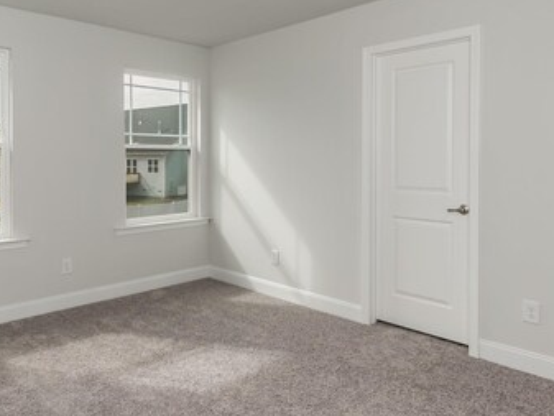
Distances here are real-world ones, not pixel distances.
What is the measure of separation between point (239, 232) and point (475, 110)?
8.14ft

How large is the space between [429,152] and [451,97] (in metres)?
0.40

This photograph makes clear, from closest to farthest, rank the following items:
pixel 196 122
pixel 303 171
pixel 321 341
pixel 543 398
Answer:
pixel 543 398 < pixel 321 341 < pixel 303 171 < pixel 196 122

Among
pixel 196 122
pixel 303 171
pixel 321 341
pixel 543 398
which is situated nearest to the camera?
pixel 543 398

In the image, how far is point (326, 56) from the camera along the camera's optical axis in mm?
4047

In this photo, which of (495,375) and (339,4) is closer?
(495,375)

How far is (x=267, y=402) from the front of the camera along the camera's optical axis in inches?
106

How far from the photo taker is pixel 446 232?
358 cm

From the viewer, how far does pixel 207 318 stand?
3.96 m

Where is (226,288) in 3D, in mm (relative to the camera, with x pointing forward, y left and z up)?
(4845, 513, -772)

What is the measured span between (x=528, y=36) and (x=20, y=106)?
356cm

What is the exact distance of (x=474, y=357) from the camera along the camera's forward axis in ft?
11.1

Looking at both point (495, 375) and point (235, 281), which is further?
point (235, 281)

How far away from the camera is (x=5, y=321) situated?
374 cm

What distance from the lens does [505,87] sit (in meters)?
3.15

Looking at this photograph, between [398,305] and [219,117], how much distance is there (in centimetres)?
251

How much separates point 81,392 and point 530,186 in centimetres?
285

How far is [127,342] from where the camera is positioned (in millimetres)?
3403

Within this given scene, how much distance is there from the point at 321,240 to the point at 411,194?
2.88ft

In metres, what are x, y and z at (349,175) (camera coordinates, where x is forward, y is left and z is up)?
(3.99, -0.56, 0.27)

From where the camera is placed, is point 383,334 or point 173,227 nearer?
point 383,334

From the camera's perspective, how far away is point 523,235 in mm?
3158

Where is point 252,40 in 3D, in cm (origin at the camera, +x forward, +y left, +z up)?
(463, 25, 161)
